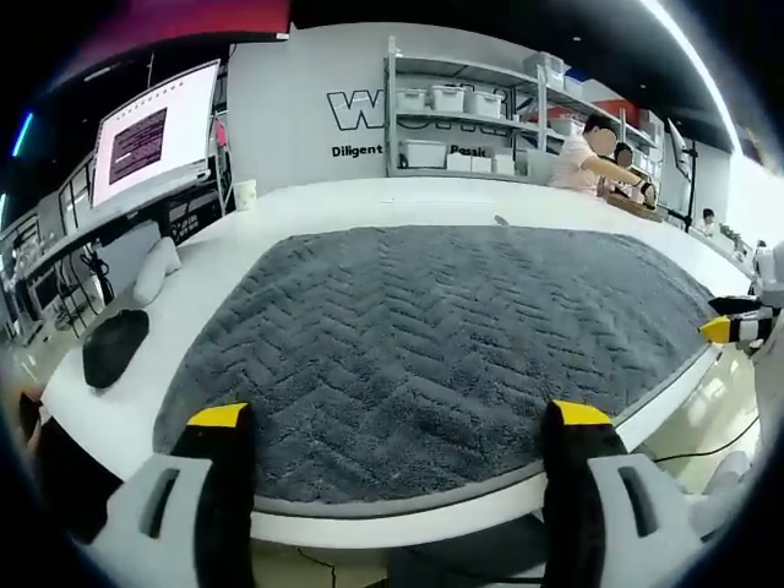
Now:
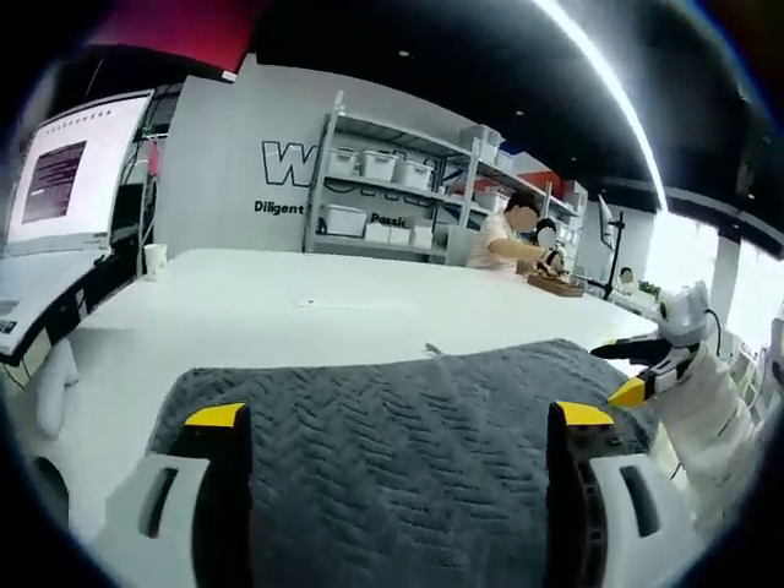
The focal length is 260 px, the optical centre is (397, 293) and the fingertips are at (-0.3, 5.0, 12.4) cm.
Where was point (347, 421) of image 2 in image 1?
[417, 249]
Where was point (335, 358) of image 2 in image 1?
[411, 221]
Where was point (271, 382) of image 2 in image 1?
[352, 236]
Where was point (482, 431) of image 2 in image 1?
[537, 265]
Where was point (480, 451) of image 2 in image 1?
[534, 275]
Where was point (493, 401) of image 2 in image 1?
[552, 252]
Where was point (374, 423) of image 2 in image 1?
[440, 250]
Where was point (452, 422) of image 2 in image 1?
[511, 256]
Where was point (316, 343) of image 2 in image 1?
[398, 222]
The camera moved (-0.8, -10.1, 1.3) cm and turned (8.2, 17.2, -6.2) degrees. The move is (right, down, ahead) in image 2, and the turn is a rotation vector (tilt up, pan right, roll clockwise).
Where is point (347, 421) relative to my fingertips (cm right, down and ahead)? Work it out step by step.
In image 1: (417, 249)
Lens distortion: too large to triangulate
Depth ≈ 21.7 cm
Right of the camera ≈ -4.7 cm
Down from the camera ≈ 11.8 cm
Offset = (right, down, depth) - fingertips = (-4.7, 11.8, 21.7) - (-0.3, 5.0, 12.4) = (-4.4, 6.8, 9.3) cm
Would closing now pinch that exact spot? no
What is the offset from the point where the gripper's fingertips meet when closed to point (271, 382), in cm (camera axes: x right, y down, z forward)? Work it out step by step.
In image 1: (352, 236)
Lens distortion: too large to triangulate
Depth ≈ 23.9 cm
Right of the camera ≈ -13.3 cm
Down from the camera ≈ 9.4 cm
Offset = (right, down, depth) - fingertips = (-13.3, 9.4, 23.9) - (-0.3, 5.0, 12.4) = (-13.0, 4.4, 11.5) cm
Would closing now pinch that exact spot? no
